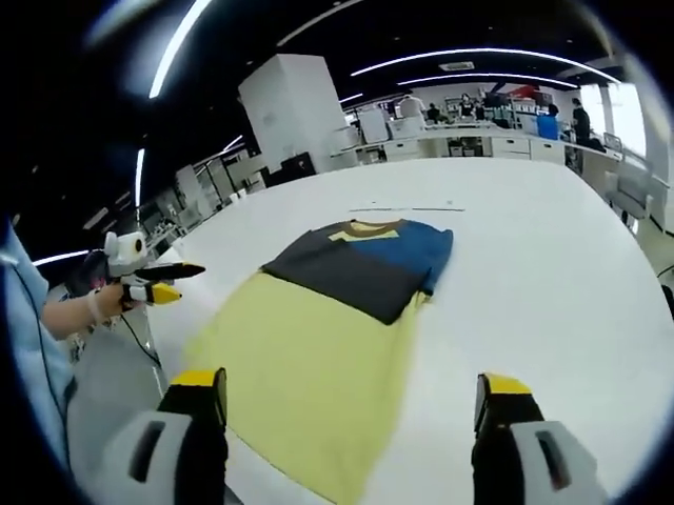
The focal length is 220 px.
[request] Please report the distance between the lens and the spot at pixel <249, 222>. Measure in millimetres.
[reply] Approximately 850 millimetres.
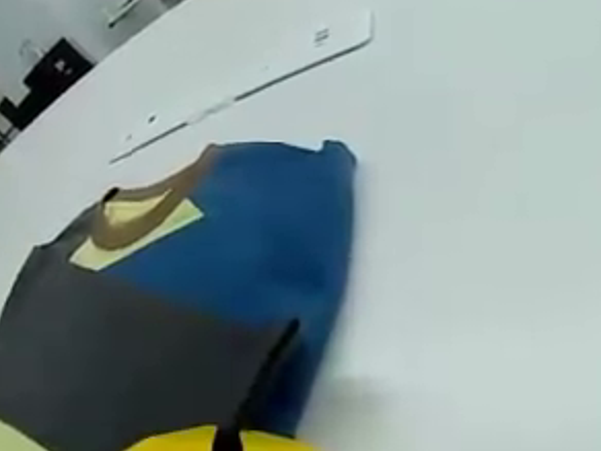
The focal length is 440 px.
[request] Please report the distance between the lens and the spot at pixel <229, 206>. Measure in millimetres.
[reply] Approximately 232 millimetres.
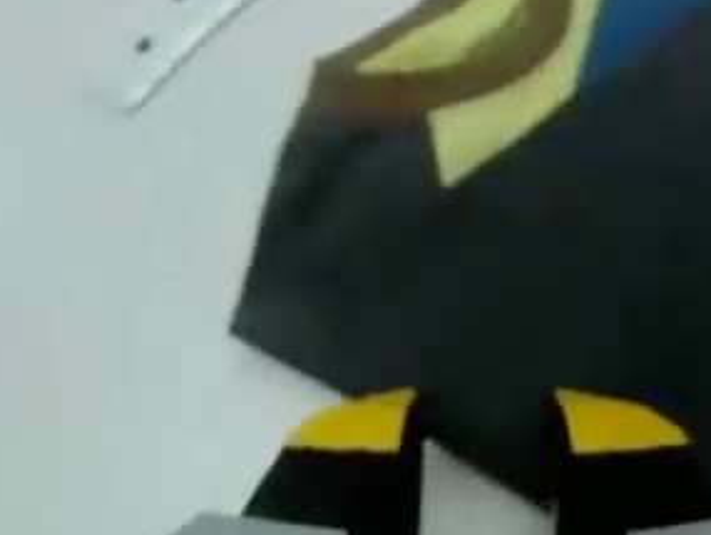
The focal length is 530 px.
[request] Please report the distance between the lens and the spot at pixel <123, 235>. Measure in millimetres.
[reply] Approximately 191 millimetres.
